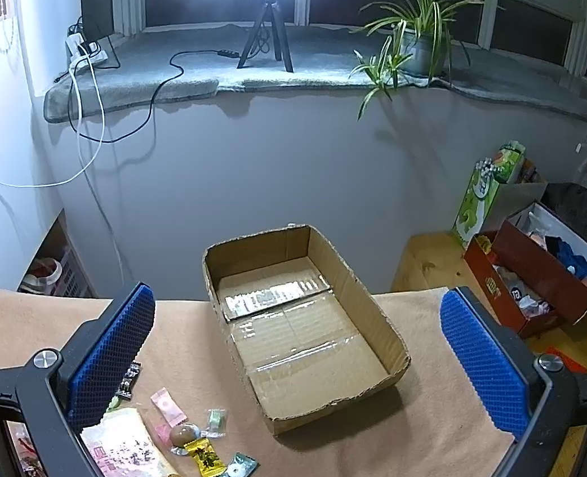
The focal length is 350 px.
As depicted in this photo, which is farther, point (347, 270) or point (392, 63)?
point (392, 63)

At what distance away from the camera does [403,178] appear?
831 millimetres

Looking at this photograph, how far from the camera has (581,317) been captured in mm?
567

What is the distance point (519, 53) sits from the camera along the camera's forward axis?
131.5 centimetres

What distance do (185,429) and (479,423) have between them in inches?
13.07

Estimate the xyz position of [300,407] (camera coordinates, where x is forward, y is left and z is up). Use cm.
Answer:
(35.7, -0.8, -19.1)

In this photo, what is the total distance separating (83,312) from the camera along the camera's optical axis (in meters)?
0.424

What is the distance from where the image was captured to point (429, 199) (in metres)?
0.886

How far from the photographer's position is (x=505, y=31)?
1.239 meters

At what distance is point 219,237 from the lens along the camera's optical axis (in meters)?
0.892

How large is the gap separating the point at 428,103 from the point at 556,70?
1.463 meters

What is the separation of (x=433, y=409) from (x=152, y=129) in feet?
2.359

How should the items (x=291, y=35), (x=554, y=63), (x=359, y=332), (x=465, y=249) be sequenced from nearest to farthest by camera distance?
1. (x=359, y=332)
2. (x=465, y=249)
3. (x=291, y=35)
4. (x=554, y=63)

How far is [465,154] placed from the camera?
799 millimetres

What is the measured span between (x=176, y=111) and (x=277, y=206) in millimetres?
330

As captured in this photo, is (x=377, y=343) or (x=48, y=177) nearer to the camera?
(x=377, y=343)

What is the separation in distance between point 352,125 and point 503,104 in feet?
1.331

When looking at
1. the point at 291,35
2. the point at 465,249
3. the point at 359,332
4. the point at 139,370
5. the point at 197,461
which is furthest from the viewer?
the point at 291,35

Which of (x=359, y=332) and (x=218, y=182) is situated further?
(x=218, y=182)

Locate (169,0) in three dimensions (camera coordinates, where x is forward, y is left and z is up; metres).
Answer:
(1.092, 0.513, 0.941)

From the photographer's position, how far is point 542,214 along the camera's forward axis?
0.745 metres

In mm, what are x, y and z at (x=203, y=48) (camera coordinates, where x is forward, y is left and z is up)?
(850, 258, 527)

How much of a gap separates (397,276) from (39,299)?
3.086ft
